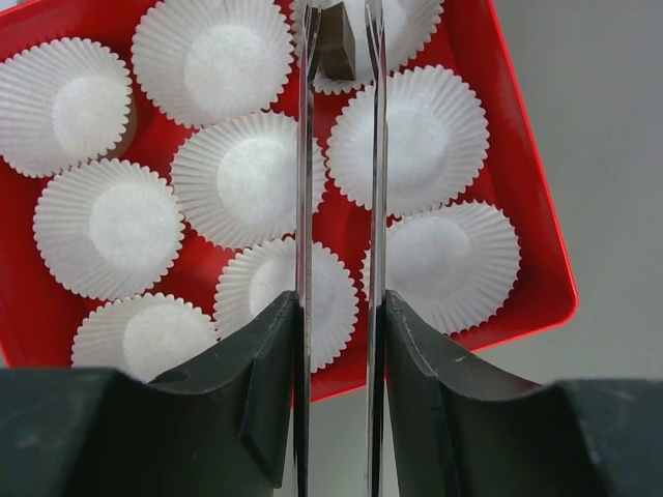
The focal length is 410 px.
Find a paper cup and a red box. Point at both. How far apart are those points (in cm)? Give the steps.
Paper cup: pixel (109, 227), depth ≈ 21.0 cm
Red box: pixel (42, 315), depth ≈ 20.4 cm
Gap in the image plane ≈ 5.5 cm
Depth gap = 21.0 - 20.4 = 0.6 cm
Distance = √(gap in the image plane² + depth gap²) = √(5.5² + 0.6²) = 5.5 cm
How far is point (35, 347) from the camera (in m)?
0.193
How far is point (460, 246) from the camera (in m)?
0.203
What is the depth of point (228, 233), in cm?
20.7
